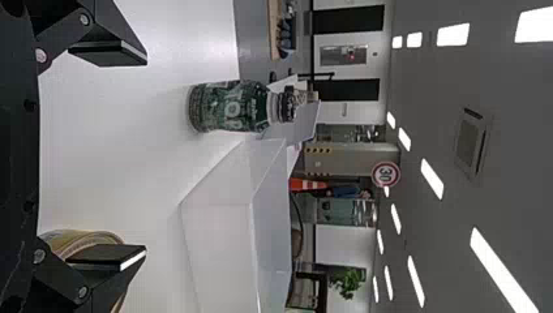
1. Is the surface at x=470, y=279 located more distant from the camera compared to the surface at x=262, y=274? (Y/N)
Y
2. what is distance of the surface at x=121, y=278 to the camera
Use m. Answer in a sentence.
The camera is 0.12 metres from the surface at x=121, y=278.
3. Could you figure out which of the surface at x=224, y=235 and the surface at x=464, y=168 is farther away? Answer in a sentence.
The surface at x=464, y=168 is the more distant one.
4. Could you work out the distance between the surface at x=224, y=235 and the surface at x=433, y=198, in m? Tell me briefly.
About 5.28 metres.
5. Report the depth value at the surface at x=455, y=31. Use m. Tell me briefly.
About 4.10 metres.
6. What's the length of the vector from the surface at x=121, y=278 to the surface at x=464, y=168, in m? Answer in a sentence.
I get 4.48 metres.
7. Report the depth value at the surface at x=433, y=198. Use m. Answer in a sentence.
It's roughly 4.80 metres from the lens.
